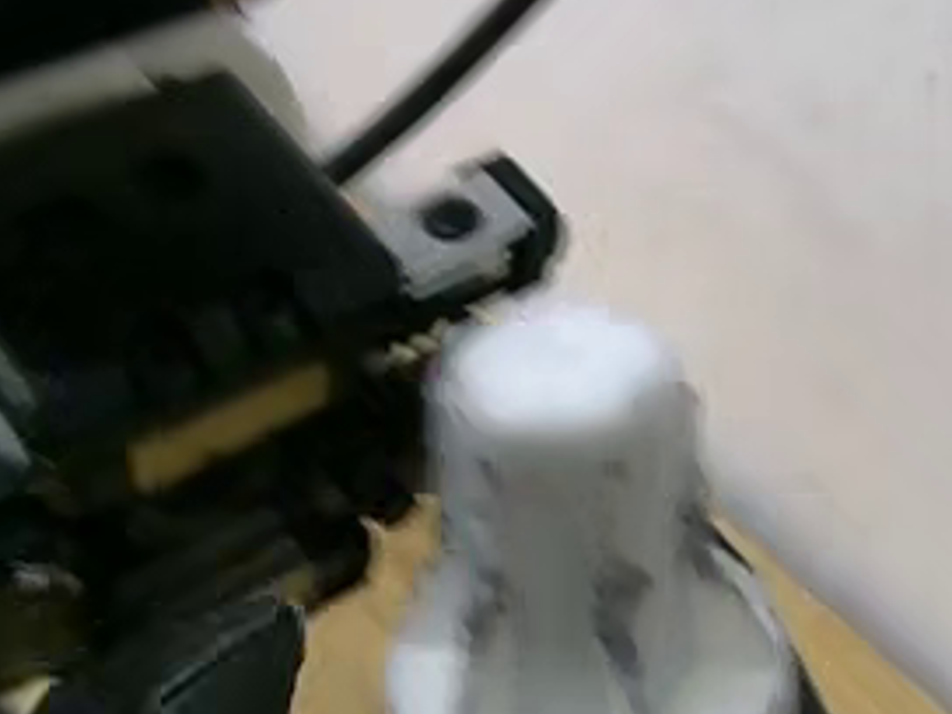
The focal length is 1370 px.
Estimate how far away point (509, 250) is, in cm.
13.5
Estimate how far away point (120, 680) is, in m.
0.083
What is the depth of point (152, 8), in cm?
10.5
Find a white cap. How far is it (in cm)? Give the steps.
Position in the image: (589, 677)
Edges: (393, 651), (789, 651)
Size in pixels = 789 - 393 = 396 px
Real size: about 3.0 cm
Distance from the camera = focal length * real size / size in pixels = 1370 * 3.0 / 396 = 10.4 cm
